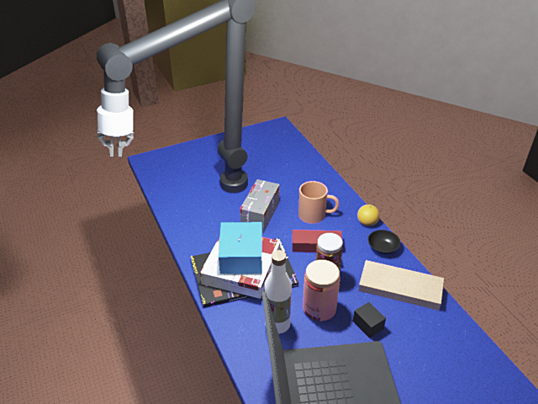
### Depth estimate for the box at column 242, row 250, please. Reply in plain English.
4.4 feet, roughly.

### How far is the block at column 369, row 319 from the point at column 245, row 91? Reply in plain English.
They're about 8.9 feet apart.

### How long would a straight line from the box at column 242, row 250 to the point at column 410, row 237 be? Reply in plain English.
Somewhere around 5.1 feet.

### What's the depth to the jar at column 321, row 290? Reply in plain English.
Maybe 4.1 feet.

### So how far away from us is the point at column 371, row 337 in this picture? Reply in plain English.
I'd say 4.3 feet.

### Find the distance between the bottle at column 279, row 291 and the camera. Reply in plain English.
Around 4.0 feet.

